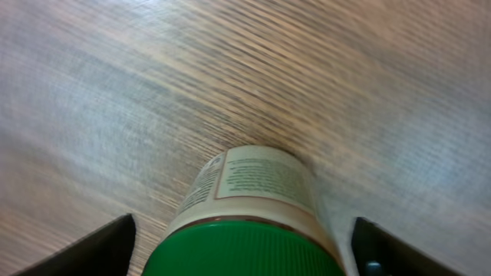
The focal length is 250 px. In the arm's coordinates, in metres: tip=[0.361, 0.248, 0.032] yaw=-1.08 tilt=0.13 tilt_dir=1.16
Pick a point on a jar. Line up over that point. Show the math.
Jar: at (244, 230)
Where the gripper would land: (249, 176)
Gap right in the image ≈ 0.002 m
Gap up in the image ≈ 0.019 m (measured in the arm's xy plane; from this camera angle, the point appears below the landing spot)
Image right, in the arm's axes = (cos(yaw), sin(yaw)) = (cos(-1.08), sin(-1.08)) = (0.471, -0.882)
Image up, in the arm's axes = (-sin(yaw), cos(yaw)) = (0.882, 0.471)
Move = gap right · image right + gap up · image up = 0.002 · (0.471, -0.882) + 0.019 · (0.882, 0.471) = (0.018, 0.007) m
Target = tip + move = (0.361, 0.248) + (0.018, 0.007) = (0.379, 0.255) m
Distance to move = √(0.018² + 0.007²) = 0.019 m
Already lined up (within 0.02 m)? 0.019 < 0.02, so yes
